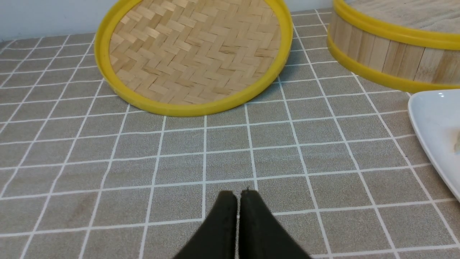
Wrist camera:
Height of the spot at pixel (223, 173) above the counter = 0.0 centimeters
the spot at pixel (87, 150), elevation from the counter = 0.0 centimeters
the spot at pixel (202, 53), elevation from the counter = 1.9 centimeters
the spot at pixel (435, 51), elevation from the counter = 5.6 centimeters
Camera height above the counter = 23.2 centimeters
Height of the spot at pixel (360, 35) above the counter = 5.1 centimeters
